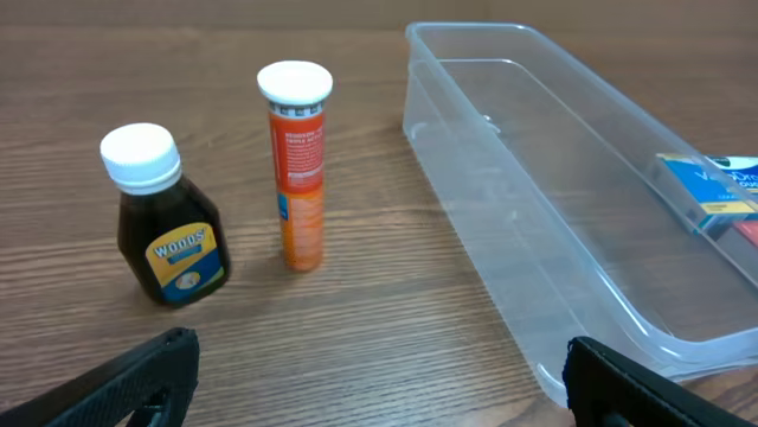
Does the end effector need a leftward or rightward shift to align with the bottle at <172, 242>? left
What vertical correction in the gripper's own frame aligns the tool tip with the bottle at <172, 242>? down by 2.8 centimetres
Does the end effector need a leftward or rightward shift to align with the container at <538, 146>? right
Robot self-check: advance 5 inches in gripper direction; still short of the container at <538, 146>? yes
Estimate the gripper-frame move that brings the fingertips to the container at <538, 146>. right by 15.7 centimetres / down by 3.5 centimetres / forward by 30.4 centimetres
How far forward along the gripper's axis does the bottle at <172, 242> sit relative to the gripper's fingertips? 10.1 centimetres
